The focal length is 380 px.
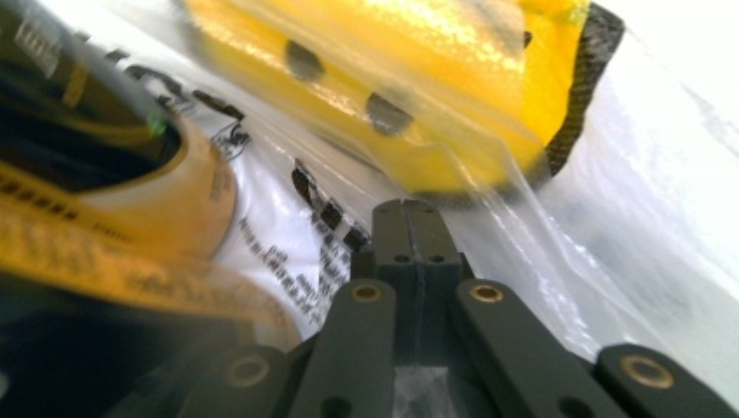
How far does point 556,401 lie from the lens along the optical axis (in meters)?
0.047

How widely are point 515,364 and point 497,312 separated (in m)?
0.013

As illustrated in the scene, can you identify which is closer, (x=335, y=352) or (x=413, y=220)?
(x=335, y=352)

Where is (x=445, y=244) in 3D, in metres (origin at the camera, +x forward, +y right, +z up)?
(0.086, 0.017, -0.008)

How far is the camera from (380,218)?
0.334 ft

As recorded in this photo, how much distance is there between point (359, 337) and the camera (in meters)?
0.061

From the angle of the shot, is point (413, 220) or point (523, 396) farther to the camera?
point (413, 220)

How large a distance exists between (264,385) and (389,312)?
2.4 cm

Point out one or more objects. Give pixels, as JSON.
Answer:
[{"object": "printed film", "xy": [286, 216]}]

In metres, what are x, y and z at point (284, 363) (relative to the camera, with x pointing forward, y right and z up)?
(0.058, -0.013, -0.024)

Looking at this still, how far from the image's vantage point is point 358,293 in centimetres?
7.4

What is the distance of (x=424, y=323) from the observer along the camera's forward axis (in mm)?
80

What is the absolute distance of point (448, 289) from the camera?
0.080m

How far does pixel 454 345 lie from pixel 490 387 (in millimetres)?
20

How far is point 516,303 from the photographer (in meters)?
0.069

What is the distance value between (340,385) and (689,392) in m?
0.047

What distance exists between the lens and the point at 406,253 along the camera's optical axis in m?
0.083
